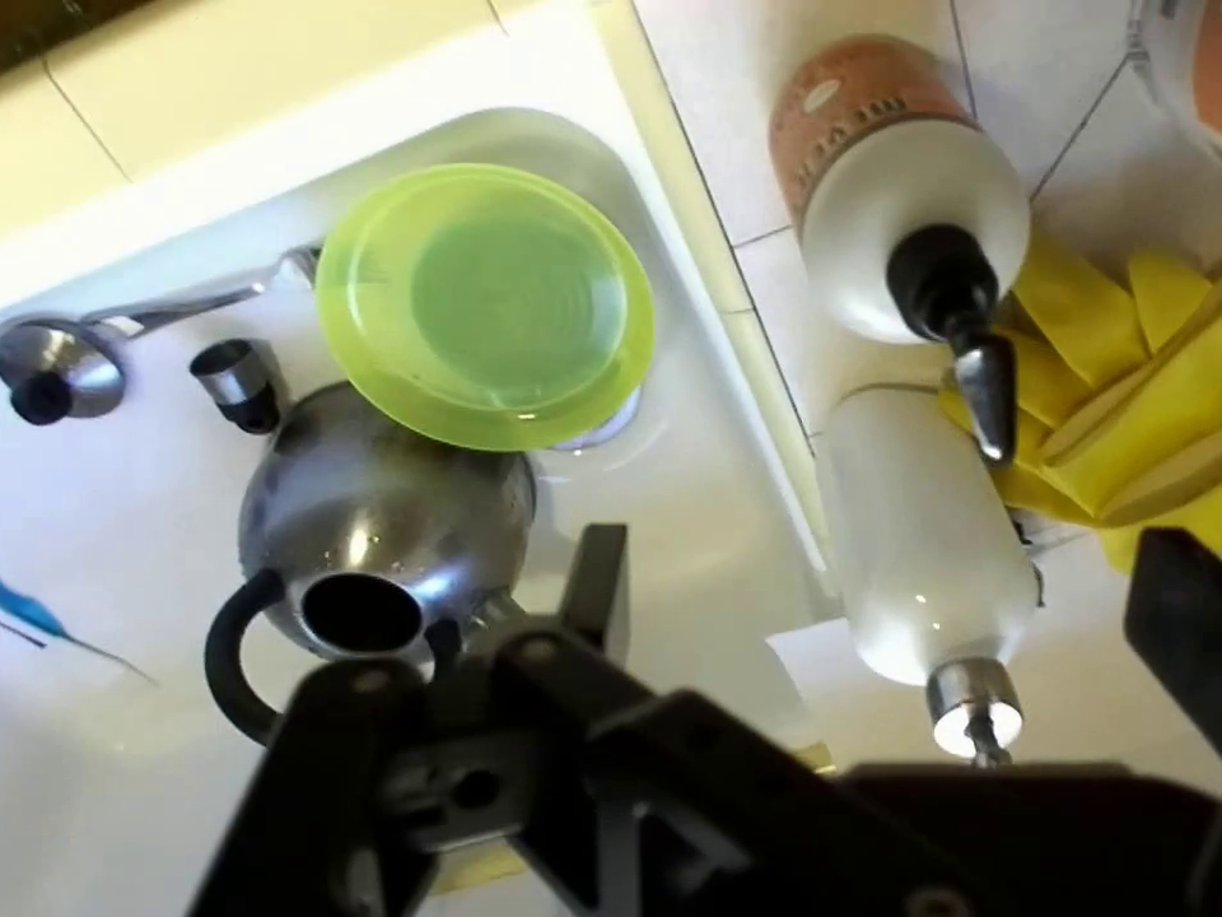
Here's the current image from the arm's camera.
> To place the plain white pump bottle located at (936, 534) at the kettle, which direction across the image would it travel, left or right?
Left
> Toward the orange-label bottle located at (858, 126): must the kettle shift left or right in the frame?
Right
> Can you confirm whether the green bowl located at (490, 305) is wider than 28 cm?
No
> Which direction in the image, down or up, should the plain white pump bottle located at (936, 534) be moved toward the orange-label bottle located at (858, 126)?
Up
> Tell me: is the green bowl located at (490, 305) closer to or farther from the camera than the plain white pump bottle located at (936, 534)?
Farther
> For a robot that picked up the plain white pump bottle located at (936, 534), which way would it carry it to reach the green bowl located at (490, 305), left or right in the frame?
Left
> Answer farther or closer: relative to the camera, which way must the plain white pump bottle located at (936, 534) move to reach the kettle?
Farther
